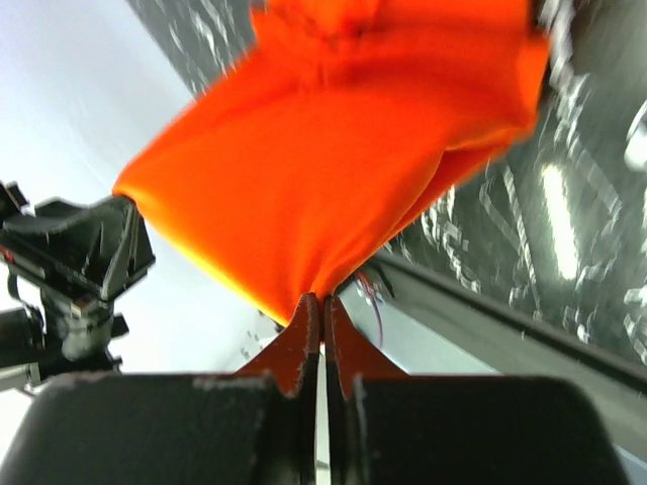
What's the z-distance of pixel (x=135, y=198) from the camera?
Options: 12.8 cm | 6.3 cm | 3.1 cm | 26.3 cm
26.3 cm
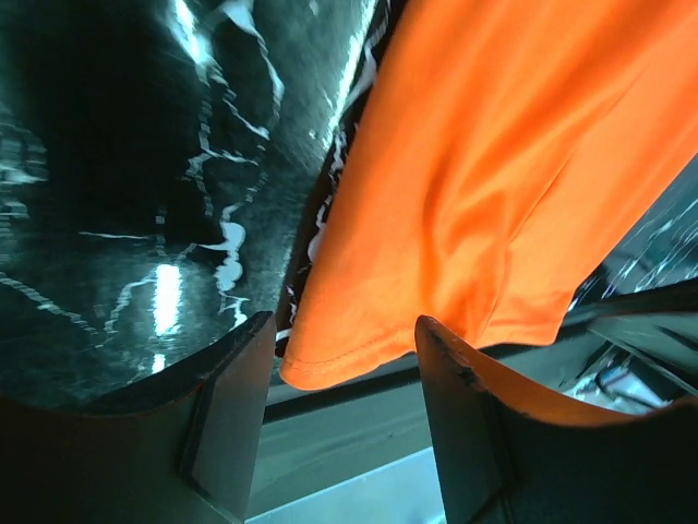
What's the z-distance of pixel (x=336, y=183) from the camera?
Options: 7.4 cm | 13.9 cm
13.9 cm
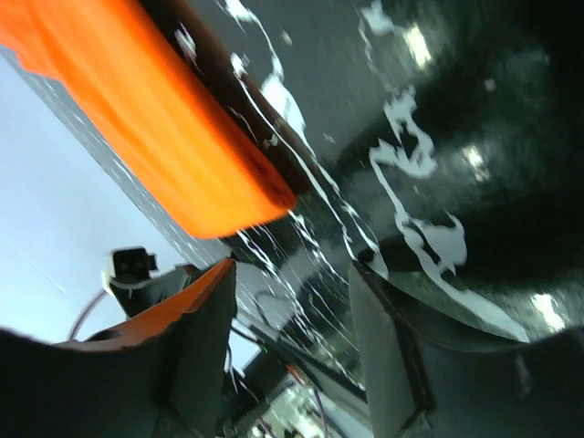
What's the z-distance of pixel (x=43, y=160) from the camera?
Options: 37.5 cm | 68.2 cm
68.2 cm
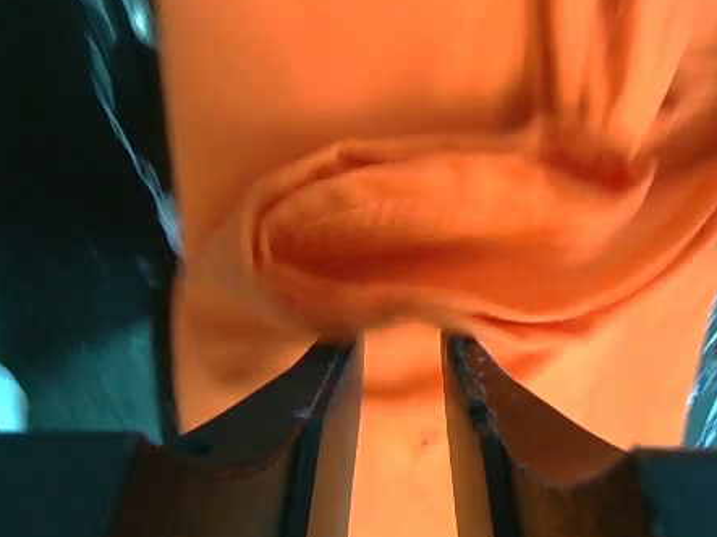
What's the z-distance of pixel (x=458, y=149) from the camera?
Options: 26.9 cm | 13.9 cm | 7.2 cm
13.9 cm
